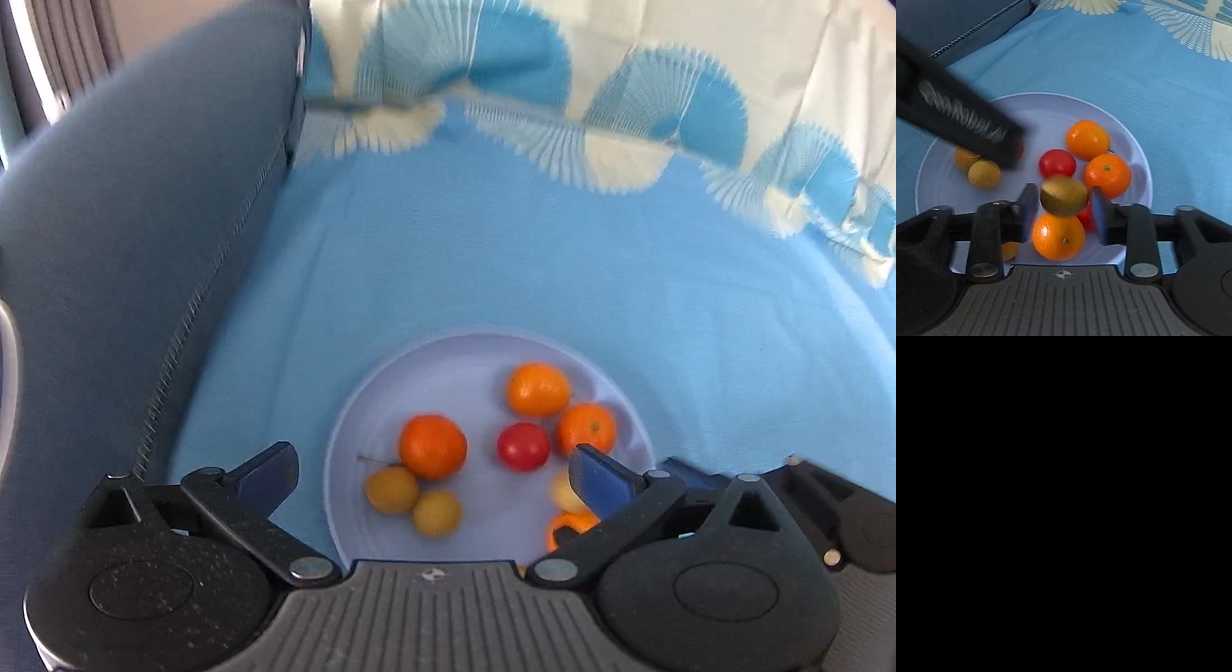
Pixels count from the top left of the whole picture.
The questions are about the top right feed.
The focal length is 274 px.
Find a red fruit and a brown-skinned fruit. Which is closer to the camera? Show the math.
Red fruit: pixel (1057, 163), depth ~ 22.0 cm
Brown-skinned fruit: pixel (1064, 197), depth ~ 12.5 cm
Comparison: 12.5 < 22.0
Closer: brown-skinned fruit
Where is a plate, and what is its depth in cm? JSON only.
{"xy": [1126, 131], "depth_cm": 24.0}
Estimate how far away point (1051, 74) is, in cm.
33.3
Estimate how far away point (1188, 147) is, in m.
0.260
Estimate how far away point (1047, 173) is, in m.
0.219
